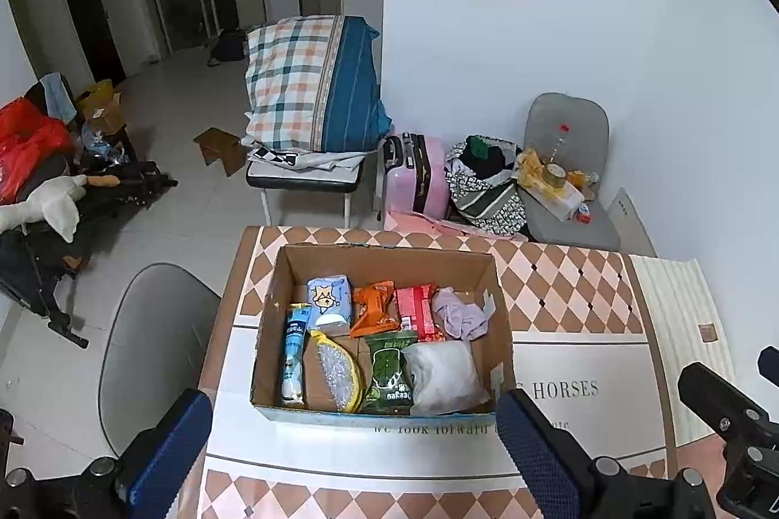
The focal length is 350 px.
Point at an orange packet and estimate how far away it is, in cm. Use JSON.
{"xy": [377, 306], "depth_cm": 51.5}
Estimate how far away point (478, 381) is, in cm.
45.3
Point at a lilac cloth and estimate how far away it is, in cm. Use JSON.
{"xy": [456, 316], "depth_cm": 50.1}
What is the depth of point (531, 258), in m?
0.623
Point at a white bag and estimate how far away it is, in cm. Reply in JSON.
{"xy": [440, 376], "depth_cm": 43.6}
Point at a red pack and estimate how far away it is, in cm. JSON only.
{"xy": [415, 312], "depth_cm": 52.3}
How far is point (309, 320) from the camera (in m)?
0.526
